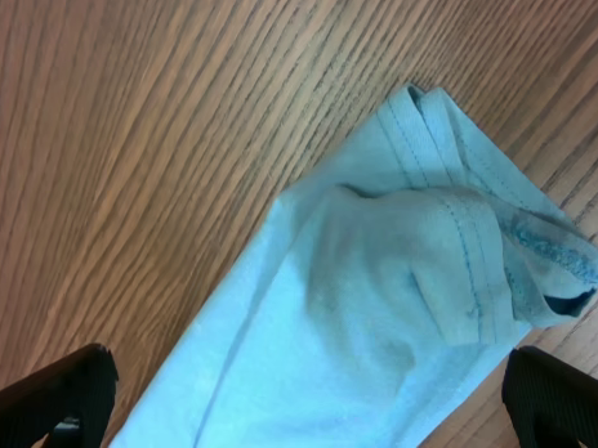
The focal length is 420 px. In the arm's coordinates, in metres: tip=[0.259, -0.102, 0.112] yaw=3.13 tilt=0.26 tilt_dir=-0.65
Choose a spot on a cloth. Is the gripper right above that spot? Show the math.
Cloth: pixel (414, 256)
Where the gripper would land: (351, 249)
Offset right in the picture ~ 0.025 m
Offset up in the picture ~ 0.000 m
Picture right, in the arm's axes = (cos(yaw), sin(yaw)) = (cos(3.13), sin(3.13)) = (-1.000, 0.012)
Picture up, in the arm's axes = (-sin(yaw), cos(yaw)) = (-0.012, -1.000)
Move = offset right * picture right + offset up * picture up = 0.025 * (-1.000, 0.012) + 0.000 * (-0.012, -1.000) = (-0.025, 0.000) m
Target = tip + move = (0.259, -0.102) + (-0.025, 0.000) = (0.234, -0.102) m
Distance to move = sqrt((-0.025)**2 + 0.000**2) = 0.025 m
Lined up (within 0.02 m)? 0.025 >= 0.02, so no
